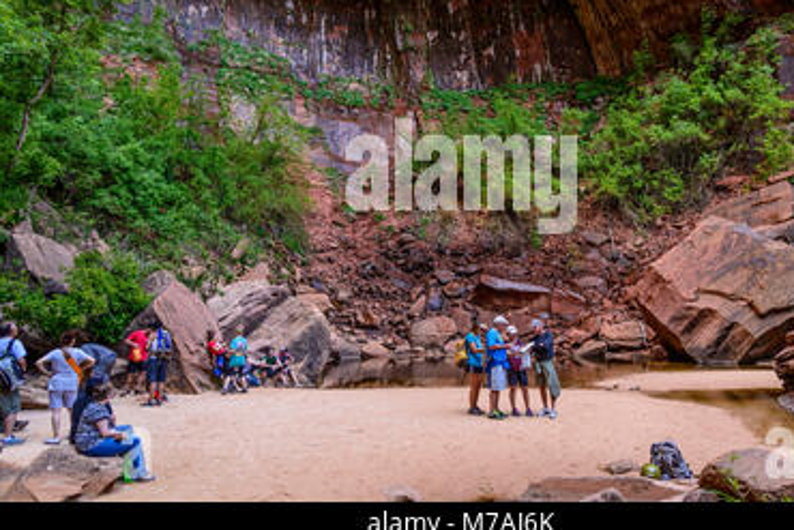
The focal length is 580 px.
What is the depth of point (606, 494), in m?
4.219
